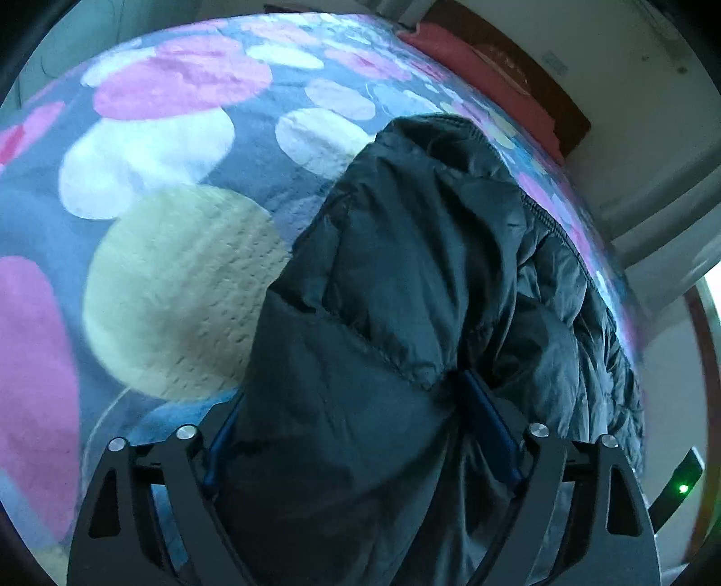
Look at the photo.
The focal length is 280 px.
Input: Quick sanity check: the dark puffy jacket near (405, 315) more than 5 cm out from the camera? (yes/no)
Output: Yes
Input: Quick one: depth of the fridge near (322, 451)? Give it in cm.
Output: I don't see a fridge.
